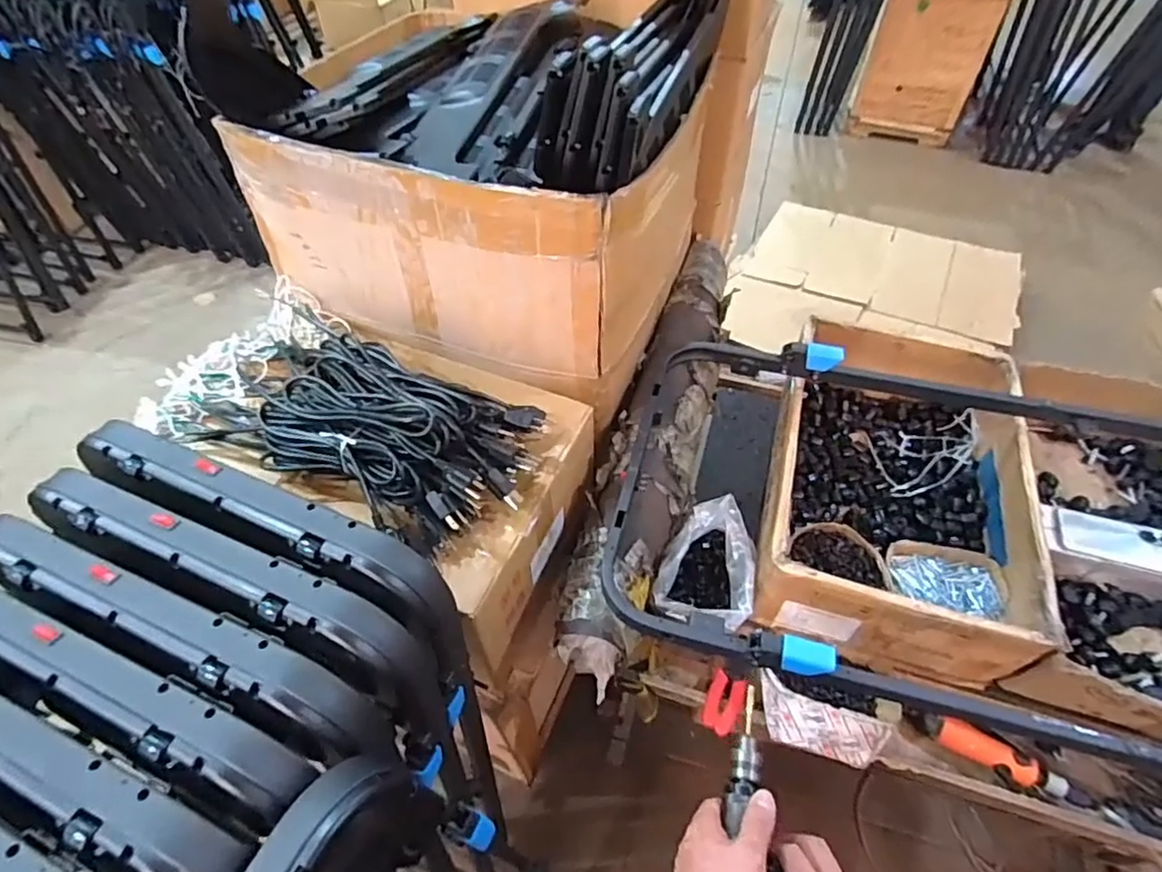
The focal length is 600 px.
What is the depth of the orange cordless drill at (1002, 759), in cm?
80.2
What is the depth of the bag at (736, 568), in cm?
87.2
